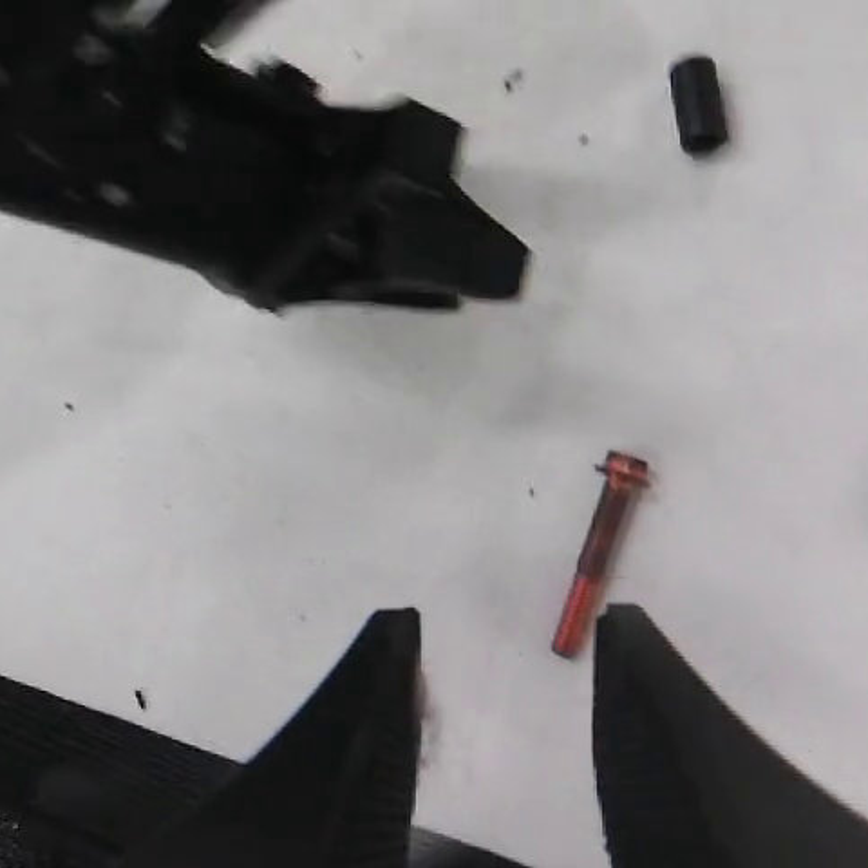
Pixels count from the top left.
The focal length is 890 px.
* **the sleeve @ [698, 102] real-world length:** 3.5 centimeters
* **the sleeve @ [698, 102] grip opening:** 1.7 centimeters
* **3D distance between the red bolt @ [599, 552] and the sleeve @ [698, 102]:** 16.1 centimeters
